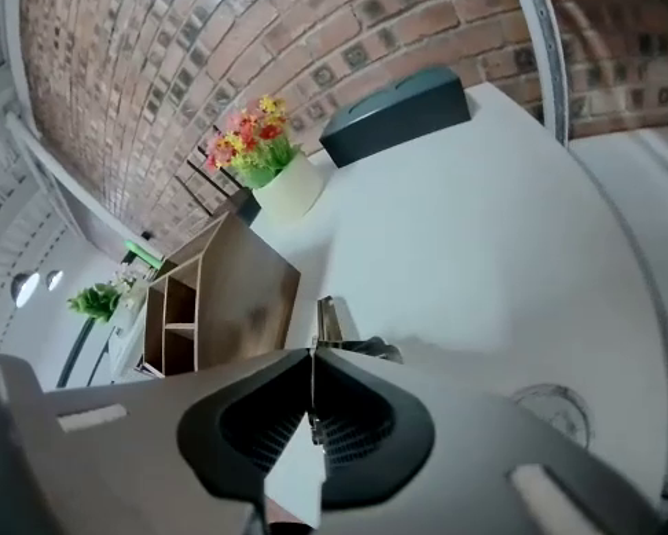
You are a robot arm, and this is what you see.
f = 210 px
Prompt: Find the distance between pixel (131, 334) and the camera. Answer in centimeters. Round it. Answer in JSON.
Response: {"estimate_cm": 59}

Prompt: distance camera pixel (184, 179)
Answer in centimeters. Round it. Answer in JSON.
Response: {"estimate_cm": 69}

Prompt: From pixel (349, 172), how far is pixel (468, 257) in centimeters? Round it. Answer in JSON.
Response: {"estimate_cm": 24}

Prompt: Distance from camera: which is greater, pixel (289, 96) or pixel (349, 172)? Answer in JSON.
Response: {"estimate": "pixel (289, 96)"}

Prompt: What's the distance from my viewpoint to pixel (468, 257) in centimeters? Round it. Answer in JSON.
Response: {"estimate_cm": 15}

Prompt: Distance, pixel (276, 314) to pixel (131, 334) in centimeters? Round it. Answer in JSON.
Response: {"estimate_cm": 86}

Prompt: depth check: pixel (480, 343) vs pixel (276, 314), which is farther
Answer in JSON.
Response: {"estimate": "pixel (276, 314)"}

